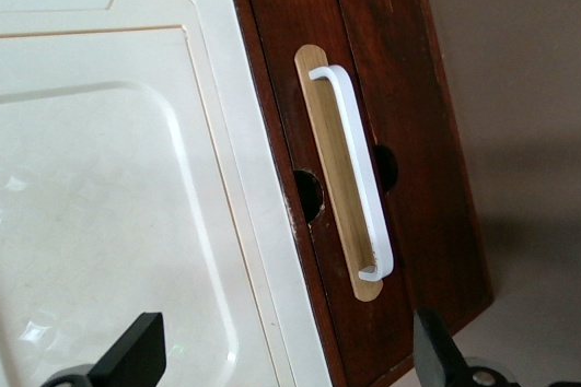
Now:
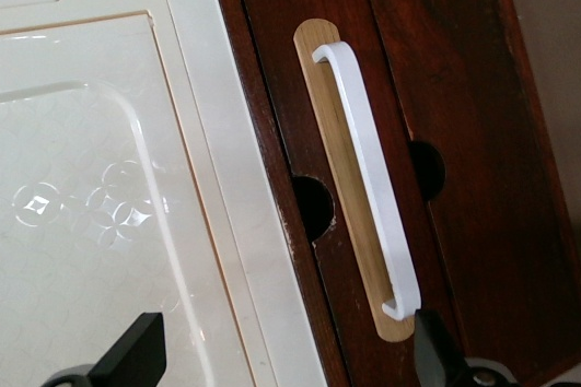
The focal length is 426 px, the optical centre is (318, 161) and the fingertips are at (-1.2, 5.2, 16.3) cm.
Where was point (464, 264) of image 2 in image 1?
[411, 240]
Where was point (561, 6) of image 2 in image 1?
[473, 52]
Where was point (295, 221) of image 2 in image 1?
[297, 206]
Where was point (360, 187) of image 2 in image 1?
[348, 180]
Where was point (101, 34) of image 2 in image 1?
[144, 42]
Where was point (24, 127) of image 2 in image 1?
[75, 120]
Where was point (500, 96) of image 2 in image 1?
[431, 114]
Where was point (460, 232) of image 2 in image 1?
[407, 216]
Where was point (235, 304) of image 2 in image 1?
[252, 275]
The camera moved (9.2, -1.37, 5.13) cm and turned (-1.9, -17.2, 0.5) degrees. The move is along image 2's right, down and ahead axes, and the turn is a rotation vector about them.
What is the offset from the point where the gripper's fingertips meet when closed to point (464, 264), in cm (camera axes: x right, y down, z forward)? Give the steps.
In image 1: (411, 240)
Lens distortion: small
Without the rotation = (411, 240) rotated by (1.9, 17.2, -0.5) degrees = (559, 233)
Parallax in x = 559 - 464 = 95 px
Pixels from centre = 559 - 318 = 241 px
Depth = (focal length · move right - pixels from centre · move ahead) / parallax = (426 · 9.2 - 241 · 5.13) / 95 = (3919.2 - 1236.33) / 95 = 2682.87 / 95 = 28.2 cm
Right of the camera = (x - centre x) · depth / focal length = (464 - 318) · 28.2 / 426 = 9.7 cm
Down from the camera = (y - centre y) · depth / focal length = (264 - 161) · 28.2 / 426 = 6.8 cm
From the fingertips = (right, down, depth) - fingertips = (9.7, 6.8, 28.2) - (-1.2, 5.2, 16.3) = (10.9, 1.6, 11.9) cm
Between the fingers? no
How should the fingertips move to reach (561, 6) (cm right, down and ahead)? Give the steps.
In image 1: (473, 52)
Lens distortion: small
Without the rotation = (473, 52) rotated by (1.9, 17.2, -0.5) degrees = (643, 13)
Parallax in x = 643 - 561 = 82 px
Pixels from centre = 643 - 318 = 325 px
Depth = (focal length · move right - pixels from centre · move ahead) / parallax = (426 · 9.2 - 325 · 5.13) / 82 = (3919.2 - 1667.25) / 82 = 2251.95 / 82 = 27.5 cm
Right of the camera ≈ 15.9 cm
Down from the camera ≈ -10.1 cm
From the fingertips = (right, down, depth) - fingertips = (15.9, -10.1, 27.5) - (-1.2, 5.2, 16.3) = (17.1, -15.3, 11.2) cm
Between the fingers? no
